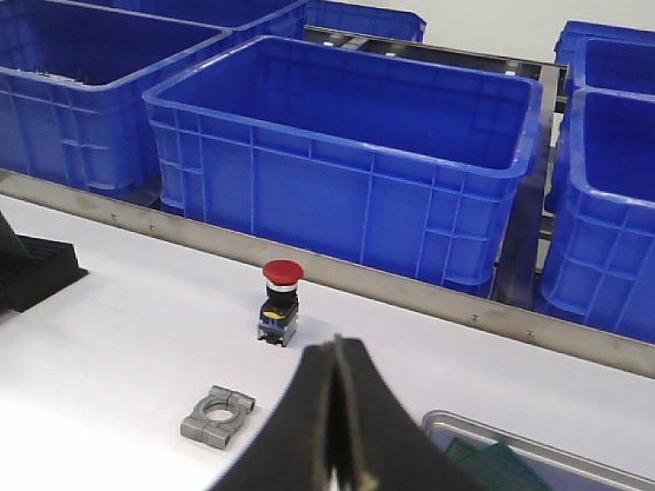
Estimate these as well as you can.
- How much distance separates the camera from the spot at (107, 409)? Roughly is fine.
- Maybe 46 centimeters.
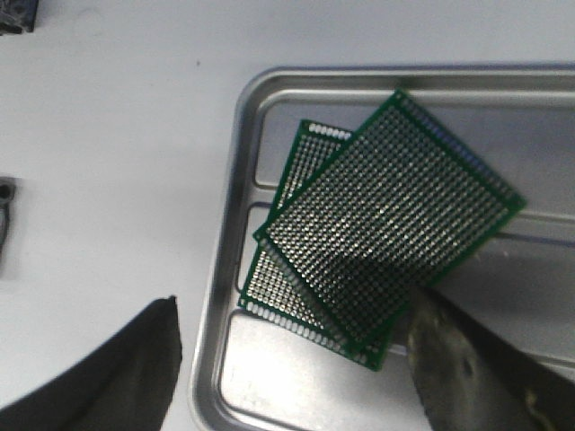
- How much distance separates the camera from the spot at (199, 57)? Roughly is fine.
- Maybe 20 centimeters.
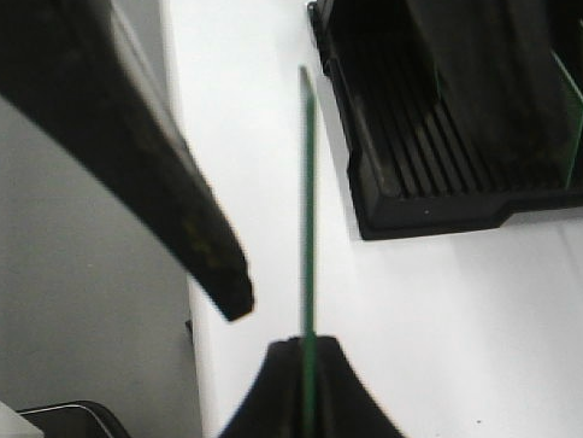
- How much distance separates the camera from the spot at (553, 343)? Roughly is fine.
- Maybe 34 centimeters.
